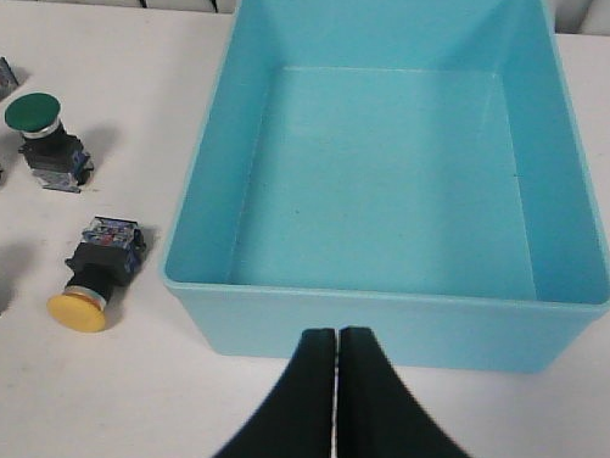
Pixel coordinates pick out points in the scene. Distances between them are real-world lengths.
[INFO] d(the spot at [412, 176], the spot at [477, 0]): 0.158 metres
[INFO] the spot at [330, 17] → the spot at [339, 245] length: 0.211 metres
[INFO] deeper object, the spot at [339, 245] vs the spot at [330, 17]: the spot at [330, 17]
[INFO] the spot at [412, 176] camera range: 0.481 metres
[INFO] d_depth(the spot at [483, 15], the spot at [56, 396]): 0.115 metres
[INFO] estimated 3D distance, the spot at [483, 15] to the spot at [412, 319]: 0.308 metres
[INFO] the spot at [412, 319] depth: 0.323 metres
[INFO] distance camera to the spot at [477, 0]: 0.494 metres
